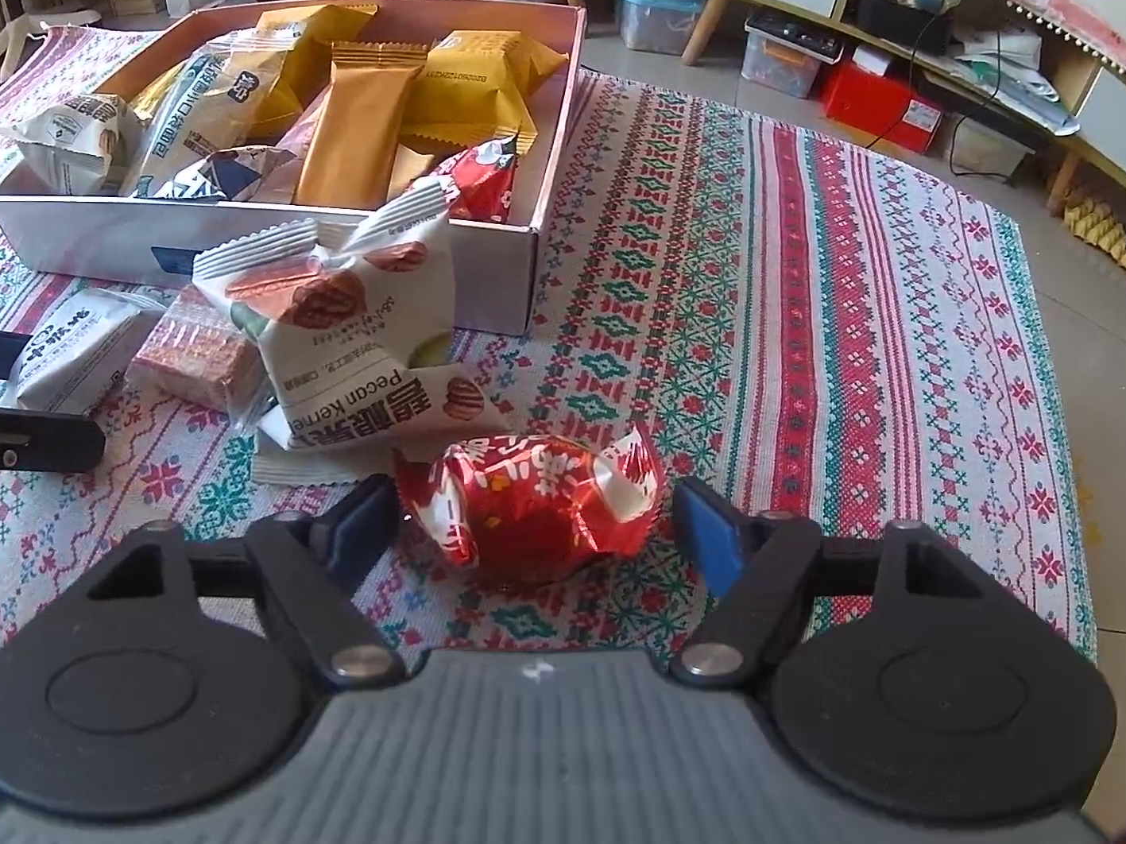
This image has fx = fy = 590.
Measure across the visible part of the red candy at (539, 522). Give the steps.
Physical span ~ 3.7 cm
Endpoints: (525, 435), (549, 582)
Span in pixels = sqrt((549 - 525)**2 + (582 - 435)**2) = 149 px
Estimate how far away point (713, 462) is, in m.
0.174
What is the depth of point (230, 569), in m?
0.078
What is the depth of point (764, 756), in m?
0.041
